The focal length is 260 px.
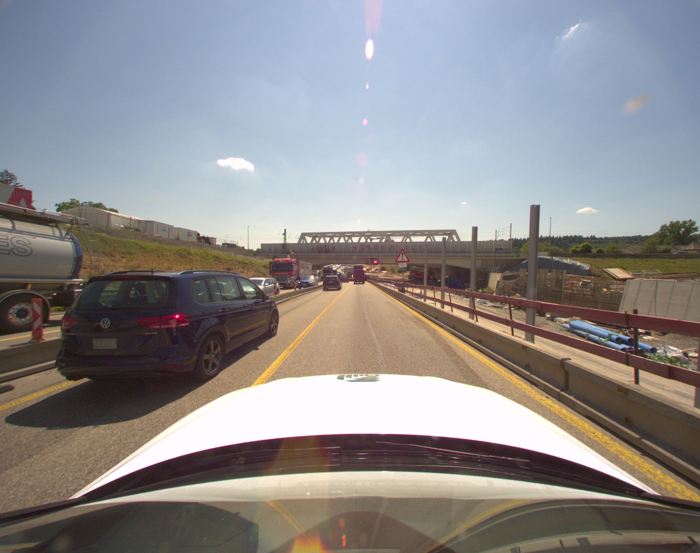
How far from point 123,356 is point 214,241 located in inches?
3072

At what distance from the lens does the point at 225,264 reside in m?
39.1

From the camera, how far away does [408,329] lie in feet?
24.1

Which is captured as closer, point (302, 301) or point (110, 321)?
point (110, 321)

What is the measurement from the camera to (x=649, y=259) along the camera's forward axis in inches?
2107

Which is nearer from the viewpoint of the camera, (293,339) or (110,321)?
(110,321)

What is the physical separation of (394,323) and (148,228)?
49.2m

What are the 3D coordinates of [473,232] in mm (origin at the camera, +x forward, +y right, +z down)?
(14771, 6706, -2375)

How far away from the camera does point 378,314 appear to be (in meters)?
10.3

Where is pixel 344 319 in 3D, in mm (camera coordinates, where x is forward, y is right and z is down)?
(9480, -387, 1579)

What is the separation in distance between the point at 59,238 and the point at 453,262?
66.1 metres

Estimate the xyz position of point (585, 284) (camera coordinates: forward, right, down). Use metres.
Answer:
(38.27, 33.77, 1.41)

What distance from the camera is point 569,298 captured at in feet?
125

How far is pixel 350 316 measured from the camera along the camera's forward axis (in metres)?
9.97

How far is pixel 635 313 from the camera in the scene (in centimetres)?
314

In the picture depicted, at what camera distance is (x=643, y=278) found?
48187mm

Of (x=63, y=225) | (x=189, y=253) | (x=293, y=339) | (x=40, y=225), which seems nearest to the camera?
(x=293, y=339)

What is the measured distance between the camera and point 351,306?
13375mm

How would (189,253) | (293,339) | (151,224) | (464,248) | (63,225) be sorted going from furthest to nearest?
(464,248) → (151,224) → (189,253) → (63,225) → (293,339)

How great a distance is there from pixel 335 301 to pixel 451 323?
961 cm

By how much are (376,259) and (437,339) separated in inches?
2442

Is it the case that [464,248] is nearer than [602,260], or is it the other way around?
[602,260]

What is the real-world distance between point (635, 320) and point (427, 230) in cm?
7874
